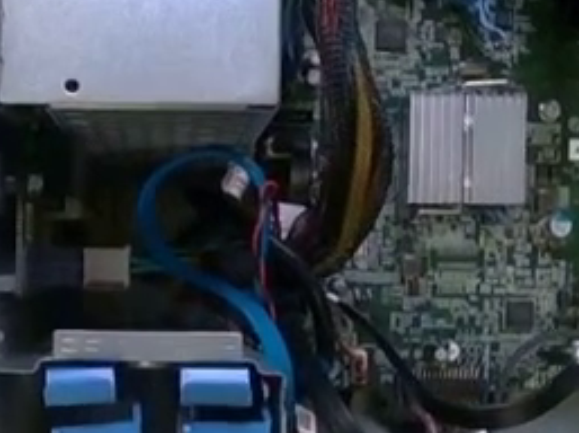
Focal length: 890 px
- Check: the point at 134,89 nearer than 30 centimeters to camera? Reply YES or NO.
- YES
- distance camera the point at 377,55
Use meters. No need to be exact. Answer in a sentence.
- The point at 377,55 lies at roughly 0.35 meters from the camera.
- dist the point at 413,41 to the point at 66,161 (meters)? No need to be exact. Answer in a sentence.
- Between the point at 413,41 and the point at 66,161, the distance is 0.16 meters.
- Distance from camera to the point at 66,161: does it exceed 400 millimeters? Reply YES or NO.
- NO
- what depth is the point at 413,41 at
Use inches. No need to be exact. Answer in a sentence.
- Measured from the camera, the point at 413,41 is 14 inches away.
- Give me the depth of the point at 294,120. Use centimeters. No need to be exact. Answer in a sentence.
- From the viewpoint of this photo, the point at 294,120 is 34 centimeters away.
